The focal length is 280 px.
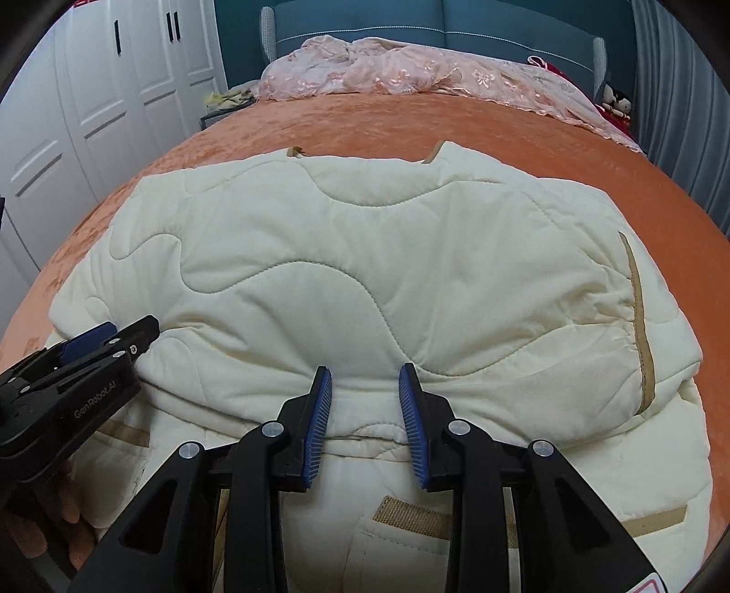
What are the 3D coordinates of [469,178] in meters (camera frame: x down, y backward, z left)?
(-0.068, -0.133, -0.054)

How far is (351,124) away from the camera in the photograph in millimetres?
461

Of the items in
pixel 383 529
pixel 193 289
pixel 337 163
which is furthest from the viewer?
pixel 337 163

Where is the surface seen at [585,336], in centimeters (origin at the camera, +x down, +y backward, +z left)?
(1.3, -9.9, -9.7)

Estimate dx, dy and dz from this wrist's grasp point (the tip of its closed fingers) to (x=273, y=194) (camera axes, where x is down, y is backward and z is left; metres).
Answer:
(-0.099, -0.013, 0.053)

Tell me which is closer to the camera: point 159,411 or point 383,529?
point 383,529

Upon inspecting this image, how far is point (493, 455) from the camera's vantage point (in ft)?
0.20

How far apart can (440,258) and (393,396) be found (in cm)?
6.1

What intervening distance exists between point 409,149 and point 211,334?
34.1cm

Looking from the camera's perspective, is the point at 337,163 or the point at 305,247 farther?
the point at 337,163

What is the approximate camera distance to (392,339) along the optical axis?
0.377 feet

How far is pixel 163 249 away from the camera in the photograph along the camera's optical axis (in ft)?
0.48

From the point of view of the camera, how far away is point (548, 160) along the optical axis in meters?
0.34

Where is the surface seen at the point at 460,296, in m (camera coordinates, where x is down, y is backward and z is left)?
(-0.004, -0.114, -0.039)

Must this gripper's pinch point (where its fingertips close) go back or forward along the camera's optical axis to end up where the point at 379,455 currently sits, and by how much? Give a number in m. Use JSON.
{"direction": "back", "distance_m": 0.038}

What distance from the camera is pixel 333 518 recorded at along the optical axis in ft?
0.25

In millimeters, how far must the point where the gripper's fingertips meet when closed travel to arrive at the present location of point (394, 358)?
25

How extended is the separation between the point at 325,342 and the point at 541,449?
8.9cm

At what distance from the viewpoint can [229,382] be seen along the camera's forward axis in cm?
10.7

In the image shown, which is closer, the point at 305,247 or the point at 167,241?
the point at 305,247

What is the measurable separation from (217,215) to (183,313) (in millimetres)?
61

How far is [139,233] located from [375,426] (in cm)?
21.2

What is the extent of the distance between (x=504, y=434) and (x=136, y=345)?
176mm

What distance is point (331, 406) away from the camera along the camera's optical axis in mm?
106

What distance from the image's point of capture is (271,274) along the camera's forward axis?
122 millimetres

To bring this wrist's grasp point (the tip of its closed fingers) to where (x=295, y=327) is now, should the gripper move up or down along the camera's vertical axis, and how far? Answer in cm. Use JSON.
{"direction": "up", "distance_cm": 2.8}

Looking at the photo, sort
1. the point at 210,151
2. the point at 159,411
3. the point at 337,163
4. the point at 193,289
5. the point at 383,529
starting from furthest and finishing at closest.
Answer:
the point at 210,151 > the point at 337,163 > the point at 193,289 > the point at 159,411 > the point at 383,529
